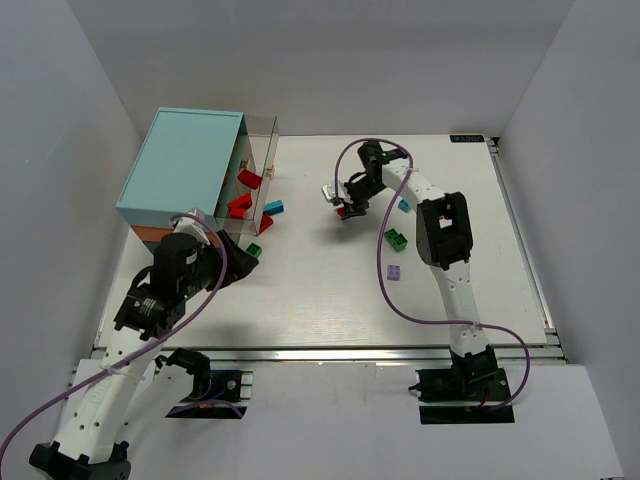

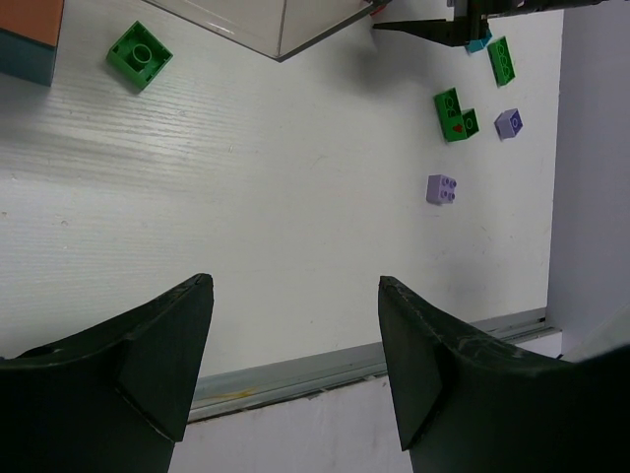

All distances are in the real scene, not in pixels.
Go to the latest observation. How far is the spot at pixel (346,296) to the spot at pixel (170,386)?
Approximately 33.5 cm

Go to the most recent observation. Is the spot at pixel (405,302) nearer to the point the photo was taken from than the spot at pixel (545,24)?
Yep

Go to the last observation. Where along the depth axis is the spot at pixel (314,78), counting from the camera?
Approximately 38.9 cm

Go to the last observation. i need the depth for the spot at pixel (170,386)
Approximately 10.6 cm

